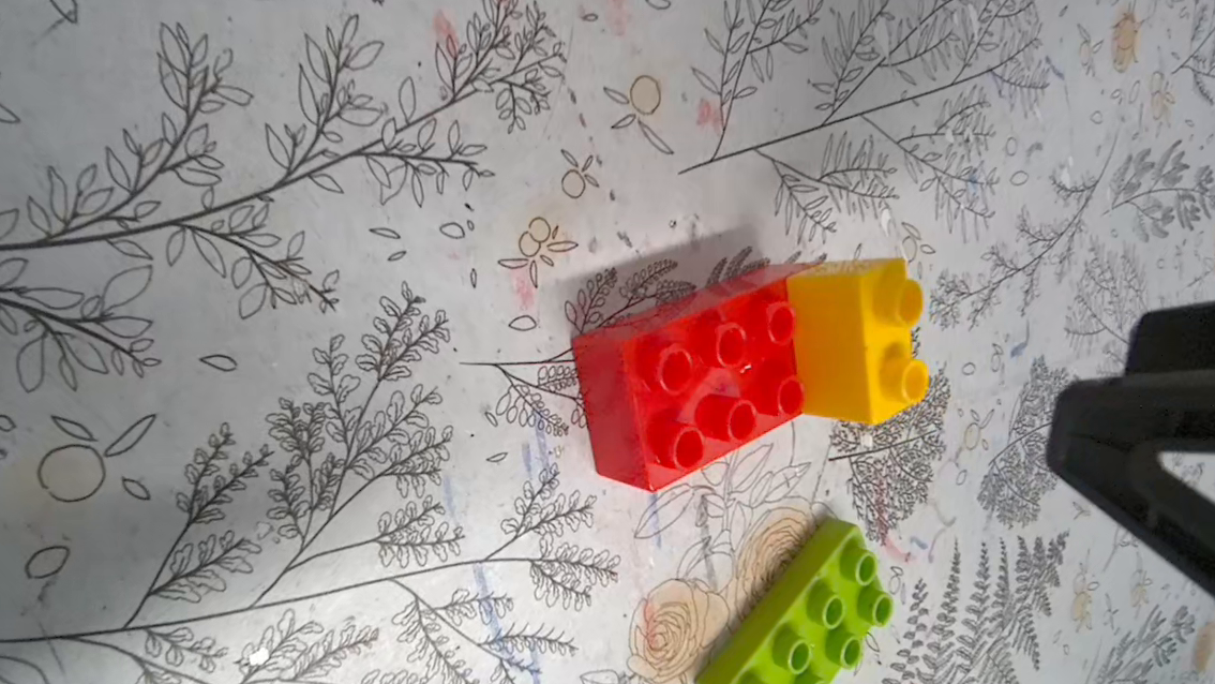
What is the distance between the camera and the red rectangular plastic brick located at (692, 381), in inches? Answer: 6 inches
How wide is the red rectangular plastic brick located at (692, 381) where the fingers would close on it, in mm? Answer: 33 millimeters
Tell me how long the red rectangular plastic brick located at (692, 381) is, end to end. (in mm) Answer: 51 millimeters
